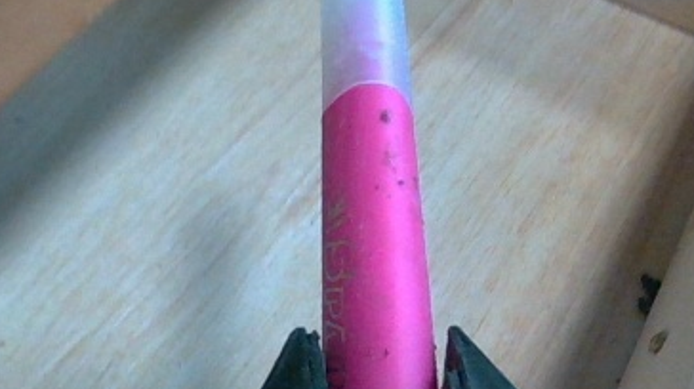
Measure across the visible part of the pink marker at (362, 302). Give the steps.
Actual size ≈ 1.4 cm
Edges: (322, 302), (429, 302)
Size in pixels = 429 - 322 = 107 px
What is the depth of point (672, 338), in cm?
21.8
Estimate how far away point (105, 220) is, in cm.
28.4
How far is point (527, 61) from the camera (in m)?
0.330
